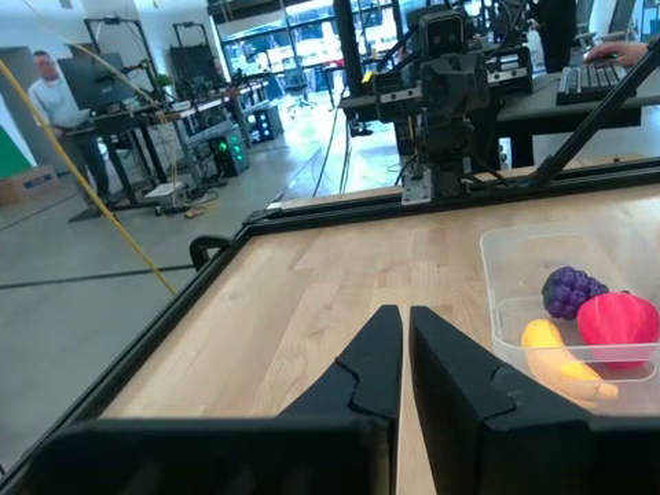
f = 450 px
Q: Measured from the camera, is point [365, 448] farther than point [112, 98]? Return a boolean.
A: false
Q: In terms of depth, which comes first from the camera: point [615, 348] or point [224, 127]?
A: point [615, 348]
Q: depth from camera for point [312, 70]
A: about 4.90 m
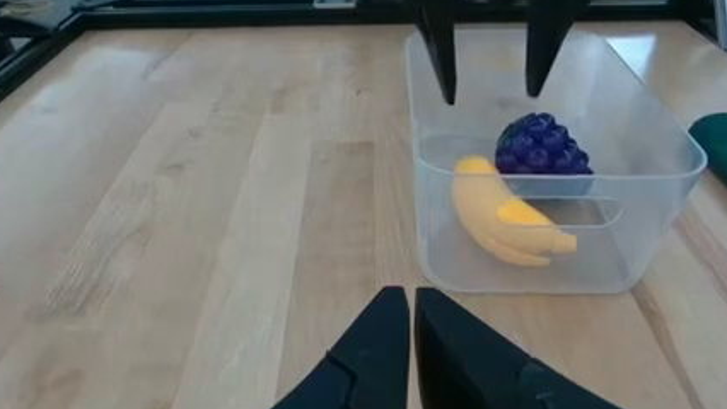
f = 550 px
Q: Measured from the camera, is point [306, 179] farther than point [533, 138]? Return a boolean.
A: true
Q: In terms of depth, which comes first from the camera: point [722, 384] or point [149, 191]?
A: point [722, 384]
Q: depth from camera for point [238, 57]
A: about 0.59 m
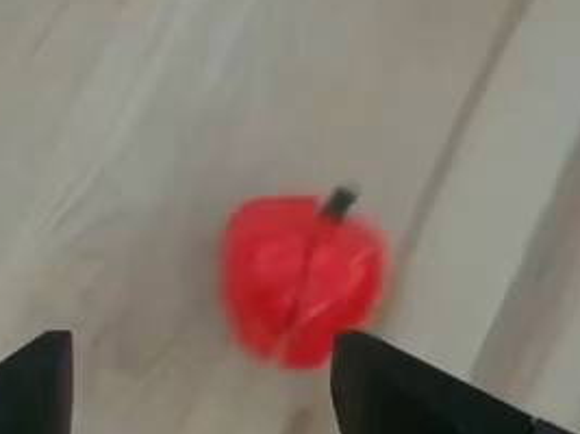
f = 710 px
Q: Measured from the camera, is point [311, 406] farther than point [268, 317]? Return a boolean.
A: true
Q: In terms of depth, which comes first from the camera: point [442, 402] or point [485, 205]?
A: point [442, 402]
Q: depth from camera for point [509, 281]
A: about 0.30 m
